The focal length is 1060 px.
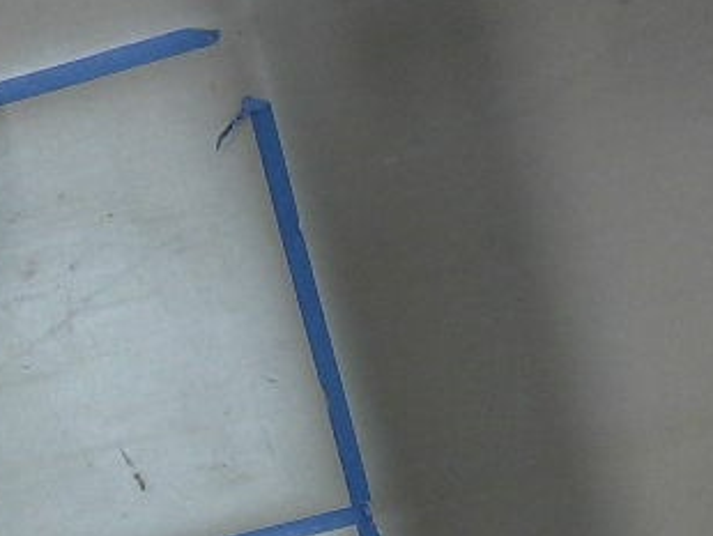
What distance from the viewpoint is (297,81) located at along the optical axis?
1.532 feet

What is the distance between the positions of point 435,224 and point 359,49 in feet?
0.277

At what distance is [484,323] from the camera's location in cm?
50.0

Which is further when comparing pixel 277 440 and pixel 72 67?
pixel 277 440

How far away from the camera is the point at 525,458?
51.7cm

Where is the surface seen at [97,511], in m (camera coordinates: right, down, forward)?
(-0.124, 0.117, 0.498)

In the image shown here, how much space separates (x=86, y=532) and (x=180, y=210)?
165mm

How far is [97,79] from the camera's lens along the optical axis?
45.6 cm

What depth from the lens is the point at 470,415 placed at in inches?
20.04

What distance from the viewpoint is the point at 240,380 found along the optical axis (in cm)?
49.2

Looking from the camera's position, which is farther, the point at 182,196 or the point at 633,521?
the point at 633,521

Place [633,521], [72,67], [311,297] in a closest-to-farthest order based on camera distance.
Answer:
[72,67] < [311,297] < [633,521]

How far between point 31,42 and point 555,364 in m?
0.278

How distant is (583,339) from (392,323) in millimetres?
89

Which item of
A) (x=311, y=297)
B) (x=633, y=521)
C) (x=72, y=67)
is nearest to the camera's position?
(x=72, y=67)

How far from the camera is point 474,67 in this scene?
47.5cm

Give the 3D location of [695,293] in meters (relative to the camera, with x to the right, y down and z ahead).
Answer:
(0.154, 0.012, 0.509)

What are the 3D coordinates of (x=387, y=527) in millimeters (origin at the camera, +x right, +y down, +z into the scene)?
(15, 126, 516)

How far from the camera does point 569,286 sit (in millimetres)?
501

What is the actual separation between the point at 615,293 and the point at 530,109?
9.4cm

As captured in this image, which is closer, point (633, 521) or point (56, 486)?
point (56, 486)

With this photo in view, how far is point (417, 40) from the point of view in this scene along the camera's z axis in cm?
47.0

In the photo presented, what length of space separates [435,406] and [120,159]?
0.608 feet
